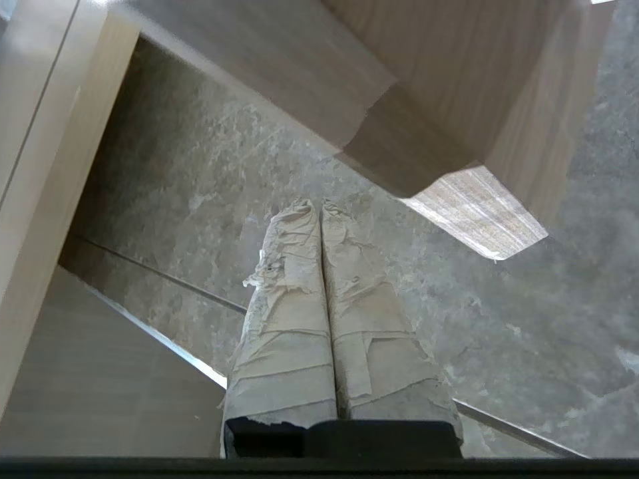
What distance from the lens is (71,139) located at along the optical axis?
49.3cm

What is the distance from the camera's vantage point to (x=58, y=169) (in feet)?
1.594

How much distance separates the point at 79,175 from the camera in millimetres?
497

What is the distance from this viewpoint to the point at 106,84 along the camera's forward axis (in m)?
0.512

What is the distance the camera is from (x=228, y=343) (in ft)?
1.122

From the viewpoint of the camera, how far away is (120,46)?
1.698 feet

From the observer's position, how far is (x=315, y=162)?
33.4cm

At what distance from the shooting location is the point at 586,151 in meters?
0.222

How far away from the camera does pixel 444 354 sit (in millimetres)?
243
